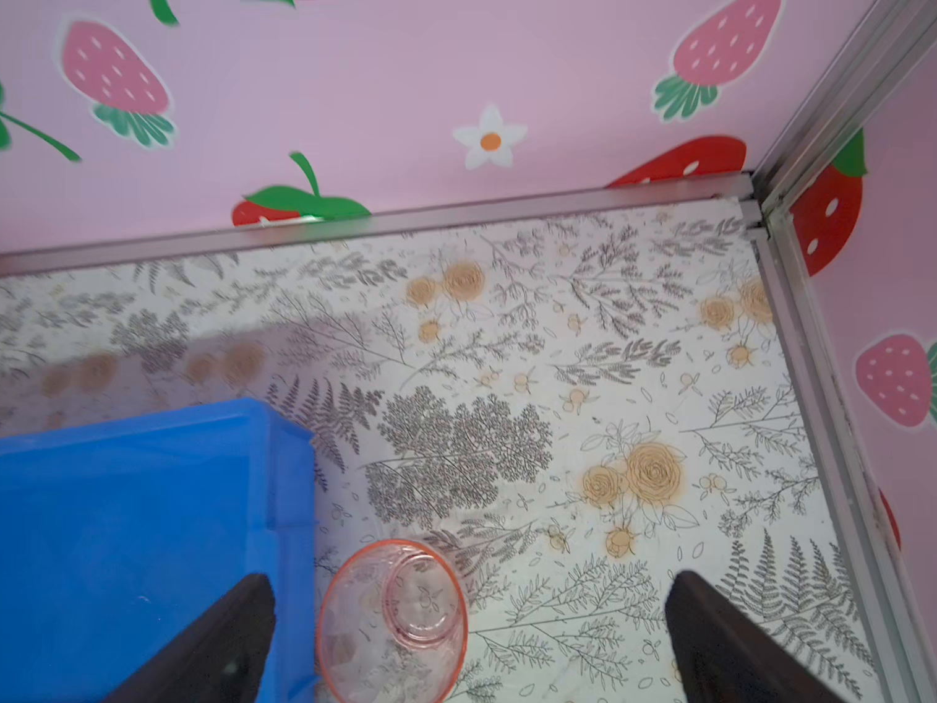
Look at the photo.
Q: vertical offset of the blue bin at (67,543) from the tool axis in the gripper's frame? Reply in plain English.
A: It's 7.5 inches down.
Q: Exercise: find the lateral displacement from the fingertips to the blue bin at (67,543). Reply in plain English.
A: Just about 12.9 inches to the left.
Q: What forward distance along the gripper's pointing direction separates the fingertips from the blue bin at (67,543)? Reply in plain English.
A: Around 7.3 inches to go.
